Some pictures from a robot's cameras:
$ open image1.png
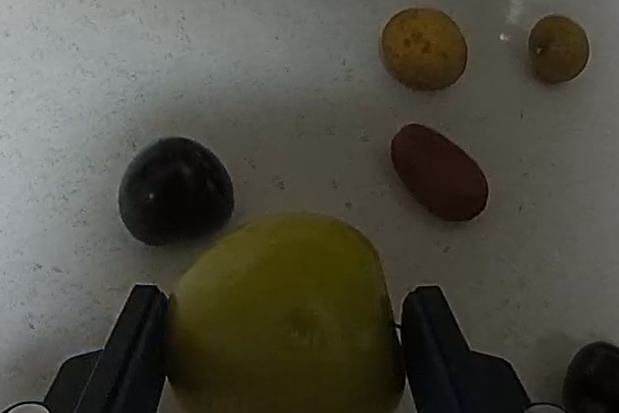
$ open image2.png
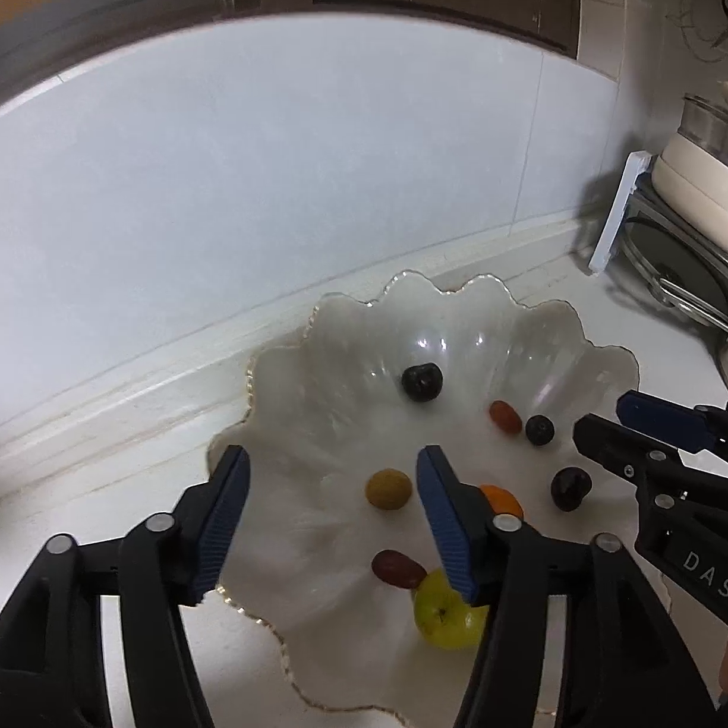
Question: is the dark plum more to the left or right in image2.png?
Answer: right

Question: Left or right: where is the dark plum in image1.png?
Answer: left

